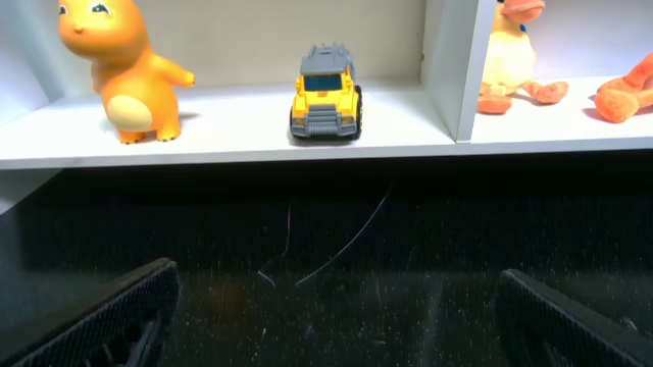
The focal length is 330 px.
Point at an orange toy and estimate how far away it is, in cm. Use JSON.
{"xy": [624, 95], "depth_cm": 27.3}
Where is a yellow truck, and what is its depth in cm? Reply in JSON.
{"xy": [328, 103], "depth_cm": 26.8}
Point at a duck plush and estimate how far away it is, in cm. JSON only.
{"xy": [511, 54], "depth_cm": 31.4}
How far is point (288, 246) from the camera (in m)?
0.327
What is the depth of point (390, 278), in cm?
28.4
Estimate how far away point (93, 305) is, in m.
0.070
